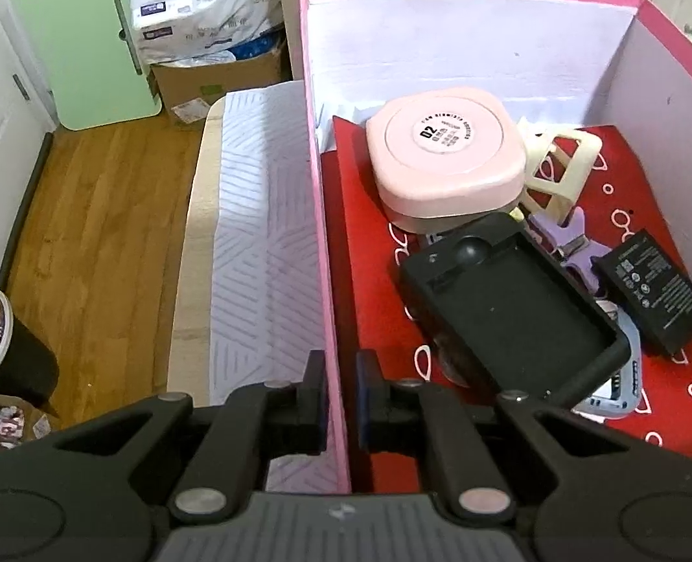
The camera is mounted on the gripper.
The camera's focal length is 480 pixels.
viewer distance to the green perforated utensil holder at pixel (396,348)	No green perforated utensil holder visible.
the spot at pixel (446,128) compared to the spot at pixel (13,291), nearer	The spot at pixel (446,128).
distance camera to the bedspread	No bedspread in this image.
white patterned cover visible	Yes.
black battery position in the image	(654,289)
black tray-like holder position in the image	(517,308)
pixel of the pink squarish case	(448,159)
